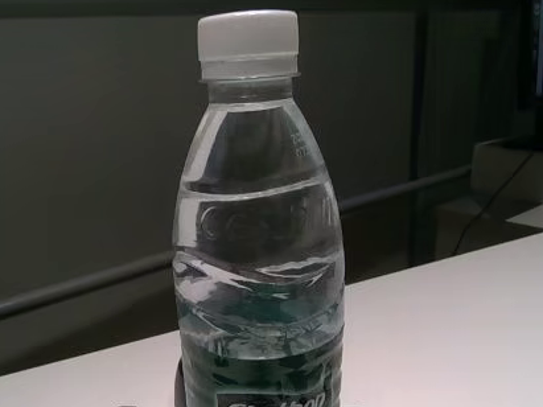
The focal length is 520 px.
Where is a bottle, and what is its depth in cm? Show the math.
Location: (256, 237)
Opposite edges: (173, 269), (342, 269)
Span in pixels = 342 - 173 = 169 px
Actual span ≈ 5.7 cm
Depth = focal length × actual span / span in pixels = 520 × 5.7 / 169 = 17.5 cm
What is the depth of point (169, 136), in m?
0.808
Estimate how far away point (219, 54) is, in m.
0.152
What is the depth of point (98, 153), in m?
0.757
